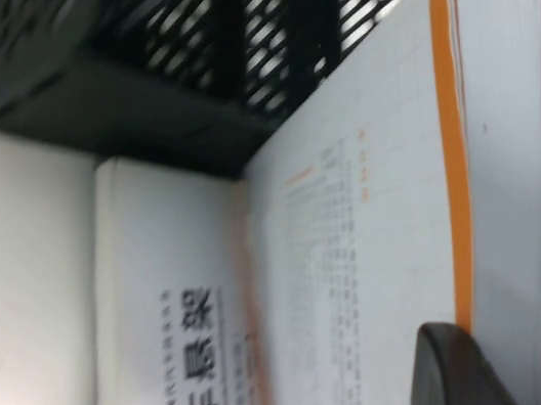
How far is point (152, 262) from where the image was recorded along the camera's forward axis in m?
0.329

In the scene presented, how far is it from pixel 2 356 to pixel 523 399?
26.6 centimetres

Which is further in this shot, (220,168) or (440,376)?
(220,168)

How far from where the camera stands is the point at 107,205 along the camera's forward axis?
33.1 centimetres

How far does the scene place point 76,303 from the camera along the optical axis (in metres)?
0.339

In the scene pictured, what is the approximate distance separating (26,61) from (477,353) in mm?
242

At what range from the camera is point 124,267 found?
320 mm

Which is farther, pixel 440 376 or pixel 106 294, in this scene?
pixel 106 294

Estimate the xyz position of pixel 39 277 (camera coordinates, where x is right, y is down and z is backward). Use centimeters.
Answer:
(-12.5, 4.1, -33.1)

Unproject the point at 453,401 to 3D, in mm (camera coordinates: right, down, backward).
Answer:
(25, 27, -84)

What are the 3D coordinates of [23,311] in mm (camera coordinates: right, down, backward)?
(-128, 56, -317)

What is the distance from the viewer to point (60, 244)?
34.4 cm

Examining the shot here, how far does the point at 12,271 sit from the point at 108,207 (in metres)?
0.059

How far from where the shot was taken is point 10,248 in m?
0.324

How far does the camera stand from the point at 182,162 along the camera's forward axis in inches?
14.62

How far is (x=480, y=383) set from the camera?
0.291 feet

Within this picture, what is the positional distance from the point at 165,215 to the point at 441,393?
26.6 centimetres

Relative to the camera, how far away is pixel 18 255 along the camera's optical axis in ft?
1.070

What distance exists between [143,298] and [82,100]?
0.105m

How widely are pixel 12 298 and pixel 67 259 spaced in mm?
38

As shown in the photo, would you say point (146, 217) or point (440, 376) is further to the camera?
point (146, 217)
